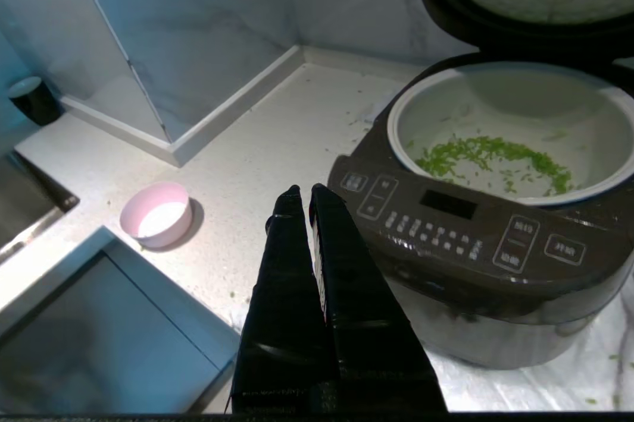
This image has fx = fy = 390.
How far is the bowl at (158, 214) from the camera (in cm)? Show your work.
Actual size ≈ 11.5 cm
Opposite edges: (135, 238), (185, 189)
Size in the image = √((185 - 135)² + (238 - 189)²) = 70 px
Distance from the camera = focal length × actual size / size in the image = 390 × 11.5 / 70 = 64.1 cm
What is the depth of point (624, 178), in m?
0.315
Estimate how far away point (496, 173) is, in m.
0.477
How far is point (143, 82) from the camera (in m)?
0.633
